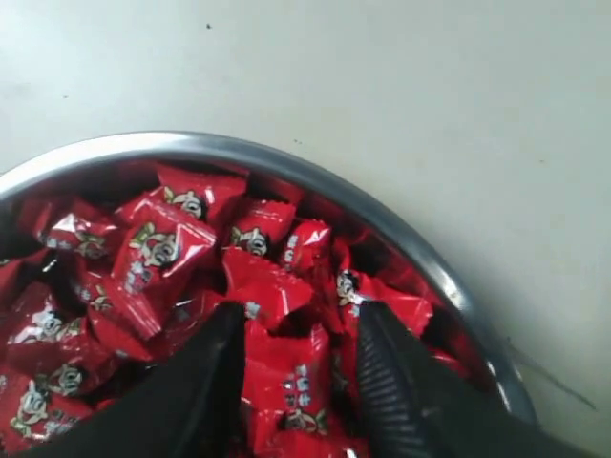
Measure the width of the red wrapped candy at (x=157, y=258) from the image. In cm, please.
2.4 cm
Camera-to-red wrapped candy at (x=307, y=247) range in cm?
16.3 cm
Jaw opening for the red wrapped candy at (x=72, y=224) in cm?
1.8 cm
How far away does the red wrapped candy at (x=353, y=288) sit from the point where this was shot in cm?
16.2 cm
